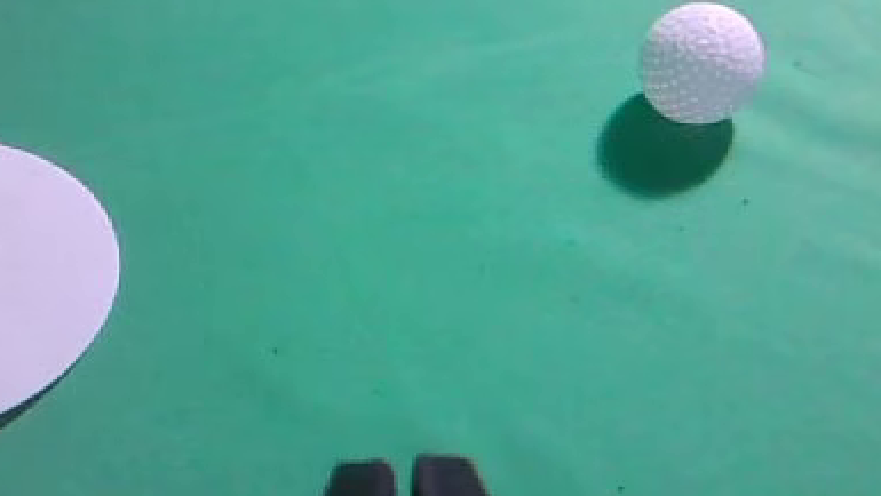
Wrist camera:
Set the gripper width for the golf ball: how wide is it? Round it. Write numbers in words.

Four centimetres

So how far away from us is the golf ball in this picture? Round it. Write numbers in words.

Thirty-six centimetres

